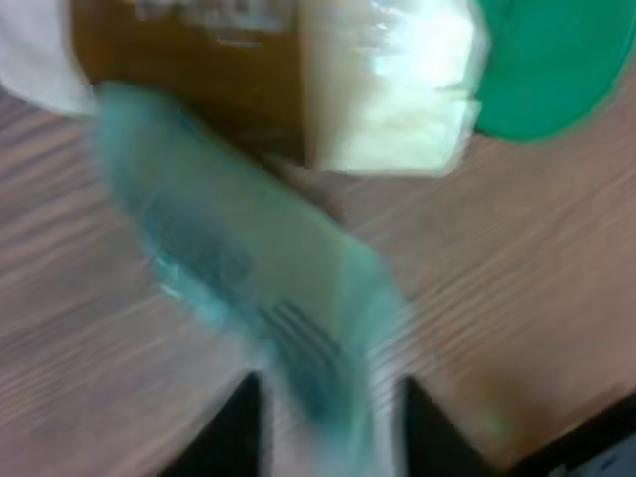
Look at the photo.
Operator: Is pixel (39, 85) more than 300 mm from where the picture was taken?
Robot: no
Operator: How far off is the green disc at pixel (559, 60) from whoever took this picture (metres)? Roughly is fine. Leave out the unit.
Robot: 0.12
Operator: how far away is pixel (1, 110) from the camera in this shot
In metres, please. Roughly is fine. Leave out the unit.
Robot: 0.16
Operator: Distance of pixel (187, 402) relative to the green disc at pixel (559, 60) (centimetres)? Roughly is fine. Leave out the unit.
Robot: 23
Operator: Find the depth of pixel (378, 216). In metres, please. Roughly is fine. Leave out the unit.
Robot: 0.22
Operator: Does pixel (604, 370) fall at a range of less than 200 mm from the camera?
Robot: no
